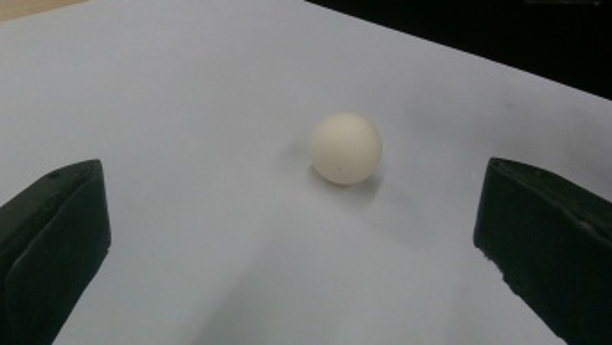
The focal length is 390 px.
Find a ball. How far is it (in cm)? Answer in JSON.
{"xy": [345, 148], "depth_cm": 20.6}
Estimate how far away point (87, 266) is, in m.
0.078
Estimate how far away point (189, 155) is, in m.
0.233
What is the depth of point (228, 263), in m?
0.180
